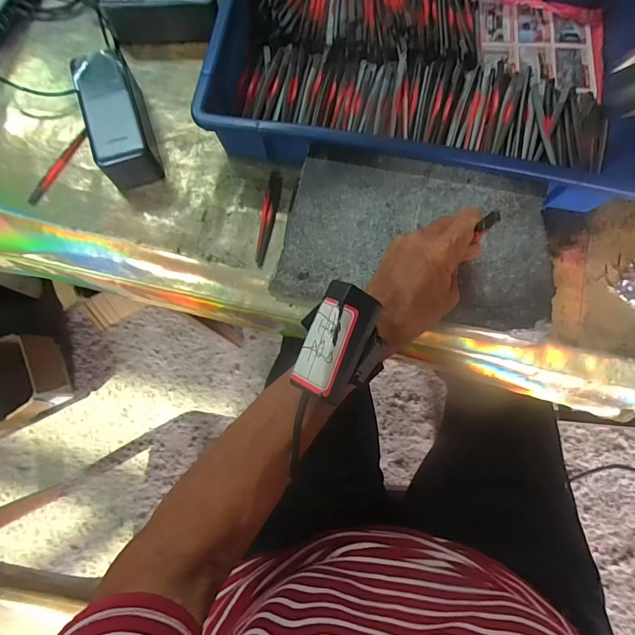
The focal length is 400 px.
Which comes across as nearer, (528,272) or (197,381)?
(528,272)

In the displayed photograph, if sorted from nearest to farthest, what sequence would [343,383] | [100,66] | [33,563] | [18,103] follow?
[343,383] → [100,66] → [18,103] → [33,563]

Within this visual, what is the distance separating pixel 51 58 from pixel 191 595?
563mm

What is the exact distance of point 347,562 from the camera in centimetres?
29.5

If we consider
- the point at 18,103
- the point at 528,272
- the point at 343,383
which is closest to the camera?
the point at 343,383

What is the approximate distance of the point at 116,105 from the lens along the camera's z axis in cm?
40.4

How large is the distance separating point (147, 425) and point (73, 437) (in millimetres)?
158

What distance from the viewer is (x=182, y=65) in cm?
46.5

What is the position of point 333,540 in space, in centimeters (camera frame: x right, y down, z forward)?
(1.3, 18.6, 33.6)

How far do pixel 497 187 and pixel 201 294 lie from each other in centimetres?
31.3

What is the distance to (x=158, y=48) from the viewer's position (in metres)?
0.471

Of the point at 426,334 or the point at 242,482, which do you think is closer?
the point at 242,482

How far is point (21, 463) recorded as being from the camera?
885mm

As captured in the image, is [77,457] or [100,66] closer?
[100,66]

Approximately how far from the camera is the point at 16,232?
17.19 inches

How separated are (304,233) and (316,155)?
0.260 feet

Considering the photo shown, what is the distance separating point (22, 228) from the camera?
0.434 meters

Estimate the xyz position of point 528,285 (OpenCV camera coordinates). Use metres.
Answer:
(0.188, -0.028, 0.361)

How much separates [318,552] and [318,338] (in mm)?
198

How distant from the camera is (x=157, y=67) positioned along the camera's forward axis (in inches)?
18.27

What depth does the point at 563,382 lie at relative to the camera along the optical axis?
1.363 feet

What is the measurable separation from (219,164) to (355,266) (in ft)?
0.670

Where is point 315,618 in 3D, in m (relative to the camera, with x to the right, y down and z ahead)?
(-0.001, 0.182, 0.244)
